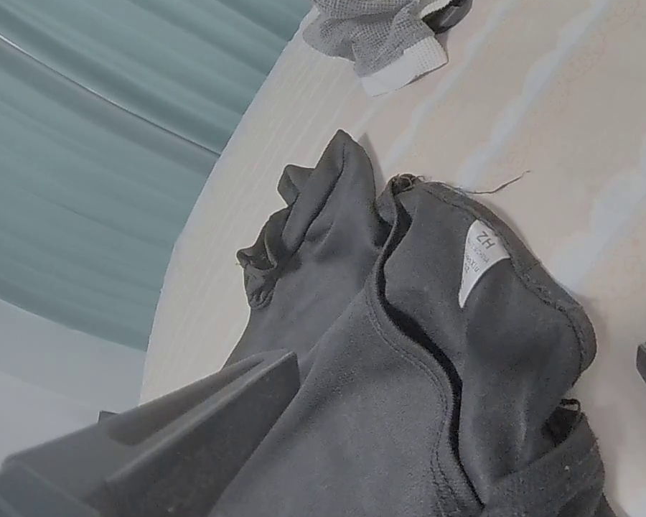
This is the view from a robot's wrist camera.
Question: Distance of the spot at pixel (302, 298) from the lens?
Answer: 28.4 centimeters.

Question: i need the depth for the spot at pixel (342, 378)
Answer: 18.8 centimeters.

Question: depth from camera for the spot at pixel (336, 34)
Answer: 28.8 centimeters.

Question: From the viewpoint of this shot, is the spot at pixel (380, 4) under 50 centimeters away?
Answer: Yes.

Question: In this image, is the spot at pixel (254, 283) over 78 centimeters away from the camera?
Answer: No.

